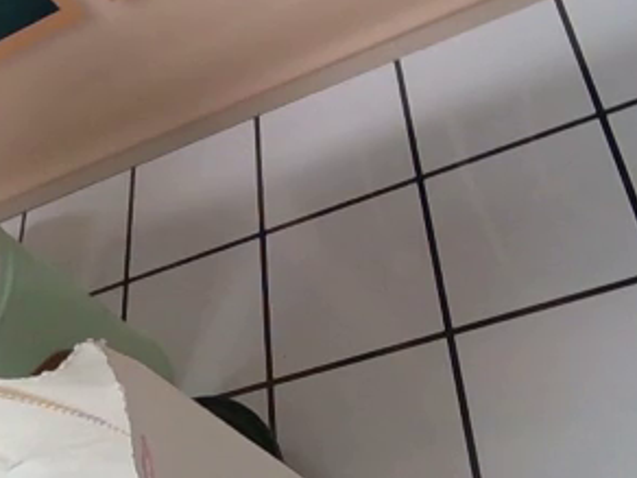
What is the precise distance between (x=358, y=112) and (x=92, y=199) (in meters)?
0.206

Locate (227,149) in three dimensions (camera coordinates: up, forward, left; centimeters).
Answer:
(6.0, 57.4, 6.1)

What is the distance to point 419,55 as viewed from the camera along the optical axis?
21.33 inches

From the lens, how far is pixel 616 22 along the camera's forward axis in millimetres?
489

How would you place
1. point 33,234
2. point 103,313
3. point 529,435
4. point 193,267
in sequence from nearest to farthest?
point 529,435 → point 103,313 → point 193,267 → point 33,234

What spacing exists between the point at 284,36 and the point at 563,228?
23.0 cm

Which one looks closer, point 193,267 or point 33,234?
point 193,267

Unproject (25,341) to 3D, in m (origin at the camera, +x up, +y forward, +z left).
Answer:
(-0.048, 0.390, 0.136)

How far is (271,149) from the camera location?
556mm

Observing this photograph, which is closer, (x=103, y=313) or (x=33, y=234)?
(x=103, y=313)

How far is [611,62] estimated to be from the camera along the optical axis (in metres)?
0.476

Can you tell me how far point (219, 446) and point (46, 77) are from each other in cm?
46.7

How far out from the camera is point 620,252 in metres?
0.415

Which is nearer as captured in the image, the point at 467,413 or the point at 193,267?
the point at 467,413

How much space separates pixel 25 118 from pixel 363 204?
0.274 metres

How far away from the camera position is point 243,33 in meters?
0.562

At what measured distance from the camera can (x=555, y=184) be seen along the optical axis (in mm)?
450

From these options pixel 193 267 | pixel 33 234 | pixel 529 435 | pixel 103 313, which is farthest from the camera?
pixel 33 234

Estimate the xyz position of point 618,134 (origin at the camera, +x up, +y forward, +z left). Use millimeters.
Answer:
(53, 450, -151)

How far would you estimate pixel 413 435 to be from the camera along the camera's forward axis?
1.345ft

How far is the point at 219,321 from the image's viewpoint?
1.637ft

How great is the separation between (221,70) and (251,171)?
7.9cm

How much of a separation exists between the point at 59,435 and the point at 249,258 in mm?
323
